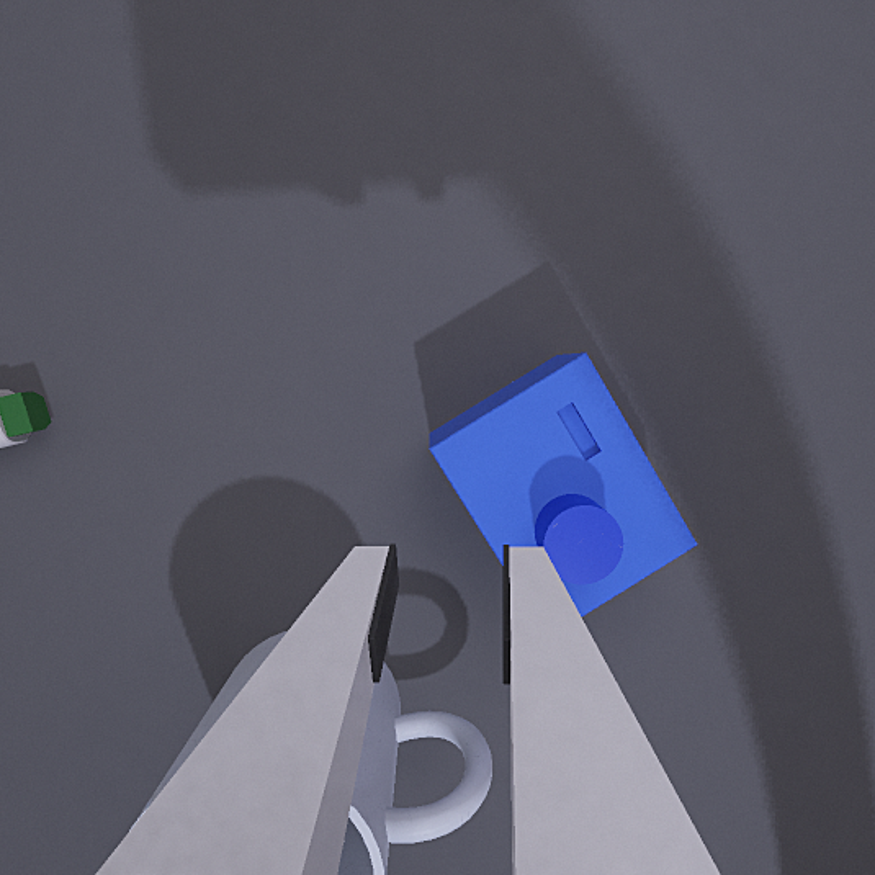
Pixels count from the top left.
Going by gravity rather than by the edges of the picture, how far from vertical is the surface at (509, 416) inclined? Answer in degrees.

90 degrees

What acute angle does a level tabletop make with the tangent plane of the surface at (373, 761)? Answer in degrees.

90 degrees

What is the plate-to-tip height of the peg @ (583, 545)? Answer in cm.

2 cm

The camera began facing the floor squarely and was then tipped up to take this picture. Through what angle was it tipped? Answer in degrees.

6 degrees

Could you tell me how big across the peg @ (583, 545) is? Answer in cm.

3 cm

